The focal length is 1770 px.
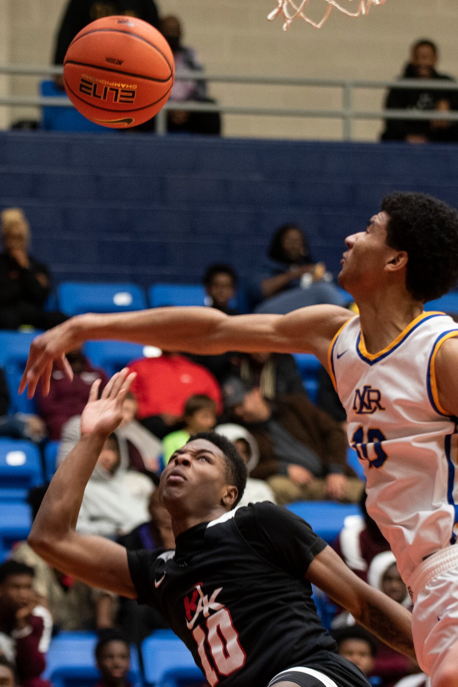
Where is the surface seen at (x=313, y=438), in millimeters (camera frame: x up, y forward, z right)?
(-654, 12167, 583)

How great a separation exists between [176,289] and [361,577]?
18.6ft

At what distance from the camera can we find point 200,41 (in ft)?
64.8

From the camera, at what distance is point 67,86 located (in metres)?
6.97

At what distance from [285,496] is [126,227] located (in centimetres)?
543

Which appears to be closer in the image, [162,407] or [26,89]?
[162,407]

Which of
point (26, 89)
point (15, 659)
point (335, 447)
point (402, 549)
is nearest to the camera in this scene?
point (402, 549)

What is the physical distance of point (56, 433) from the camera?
12.0 meters

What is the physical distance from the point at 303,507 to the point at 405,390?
5.90 metres

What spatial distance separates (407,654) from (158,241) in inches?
431

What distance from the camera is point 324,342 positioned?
18.8 ft

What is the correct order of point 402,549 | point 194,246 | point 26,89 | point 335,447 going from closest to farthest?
point 402,549 < point 335,447 < point 194,246 < point 26,89

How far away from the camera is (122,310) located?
1458 cm

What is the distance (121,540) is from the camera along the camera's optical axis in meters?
10.0

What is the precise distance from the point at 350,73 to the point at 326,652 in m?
15.4

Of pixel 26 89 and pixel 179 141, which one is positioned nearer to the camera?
pixel 179 141

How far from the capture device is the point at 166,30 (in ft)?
53.5

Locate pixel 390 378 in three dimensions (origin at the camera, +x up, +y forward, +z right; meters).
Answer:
(-0.10, 5.04, 0.46)

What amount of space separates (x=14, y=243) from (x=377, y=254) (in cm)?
912

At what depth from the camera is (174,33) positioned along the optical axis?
16.4 meters

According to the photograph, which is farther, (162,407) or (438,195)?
(438,195)

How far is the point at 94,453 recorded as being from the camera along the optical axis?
568 centimetres

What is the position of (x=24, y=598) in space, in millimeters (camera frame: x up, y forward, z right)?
(-1352, 9372, -1086)
